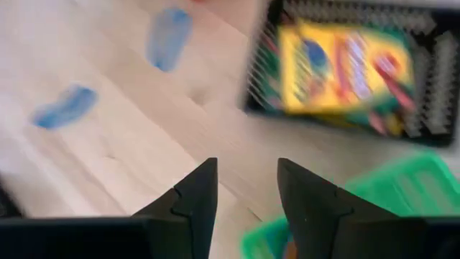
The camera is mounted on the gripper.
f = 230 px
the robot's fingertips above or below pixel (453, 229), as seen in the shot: above
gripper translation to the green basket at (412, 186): 139mm right, 55mm down, 64mm forward
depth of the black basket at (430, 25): 184mm
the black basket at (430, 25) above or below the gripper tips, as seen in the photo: above
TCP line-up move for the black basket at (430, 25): 149mm right, 67mm up
